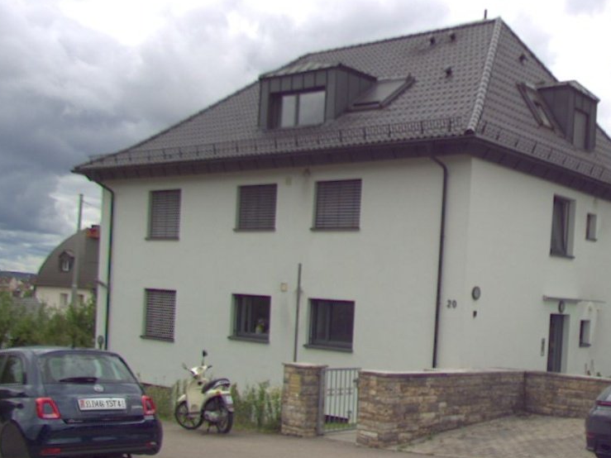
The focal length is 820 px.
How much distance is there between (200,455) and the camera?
11.6 m

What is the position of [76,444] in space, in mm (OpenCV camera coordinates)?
(-2392, 2246, 9190)

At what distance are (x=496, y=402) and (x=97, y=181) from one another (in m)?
16.5

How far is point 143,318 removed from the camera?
991 inches

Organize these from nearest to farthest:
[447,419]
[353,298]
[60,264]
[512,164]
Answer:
[447,419]
[512,164]
[353,298]
[60,264]

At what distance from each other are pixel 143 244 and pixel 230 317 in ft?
14.5

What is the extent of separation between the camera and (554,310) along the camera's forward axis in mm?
19500

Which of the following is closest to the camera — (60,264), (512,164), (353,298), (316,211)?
(512,164)

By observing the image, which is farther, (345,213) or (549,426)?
(345,213)

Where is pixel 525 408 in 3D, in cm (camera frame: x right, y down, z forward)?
(385, 305, 1395)

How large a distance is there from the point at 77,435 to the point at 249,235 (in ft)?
42.2

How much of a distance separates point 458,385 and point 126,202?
1562 cm

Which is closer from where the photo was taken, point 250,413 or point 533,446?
point 533,446

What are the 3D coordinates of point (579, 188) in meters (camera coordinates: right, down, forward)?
(6.85, -1.05, 20.01)

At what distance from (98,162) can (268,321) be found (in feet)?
29.5

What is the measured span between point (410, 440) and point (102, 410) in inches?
182

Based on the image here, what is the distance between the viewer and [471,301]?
55.8 ft

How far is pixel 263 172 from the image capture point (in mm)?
21545

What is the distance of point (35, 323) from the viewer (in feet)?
115

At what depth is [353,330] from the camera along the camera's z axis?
19.0 meters

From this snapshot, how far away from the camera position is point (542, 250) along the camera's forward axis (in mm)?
19085

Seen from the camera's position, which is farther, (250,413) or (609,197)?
(609,197)

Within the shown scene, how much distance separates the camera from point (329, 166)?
1960cm
